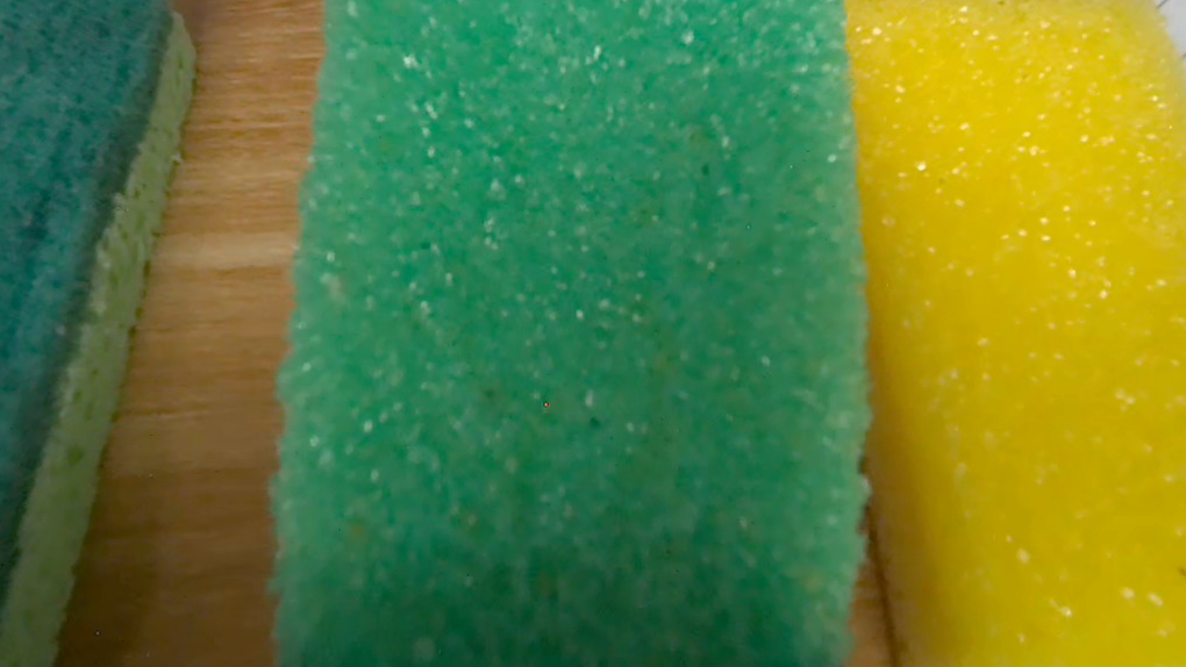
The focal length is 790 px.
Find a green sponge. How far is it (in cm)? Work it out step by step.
Position in the image: (578, 389)
Edges: (283, 398), (865, 424)
Size in pixels = sqrt((865 - 283)^2 + (424 - 398)^2) = 583 px
Real size: about 6.3 cm
Distance from the camera = focal length * real size / size in pixels = 790 * 6.3 / 583 = 8.5 cm
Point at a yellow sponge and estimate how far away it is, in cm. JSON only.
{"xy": [1136, 524], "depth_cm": 10.8}
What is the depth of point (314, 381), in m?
0.083
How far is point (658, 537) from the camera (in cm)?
8.0
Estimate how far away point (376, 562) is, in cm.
7.8
